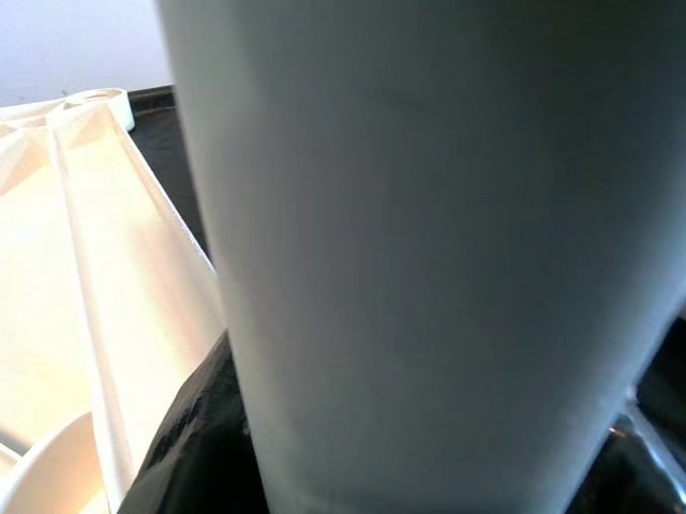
- estimated depth of the spot at (462,28): 4.7 cm
- direct distance the spot at (472,161)–the spot at (346,245): 1.8 cm
- the spot at (585,212) depth: 5.2 cm
- the spot at (346,245) observed depth: 5.6 cm
- real distance the spot at (462,28) to the spot at (526,38): 0.7 cm
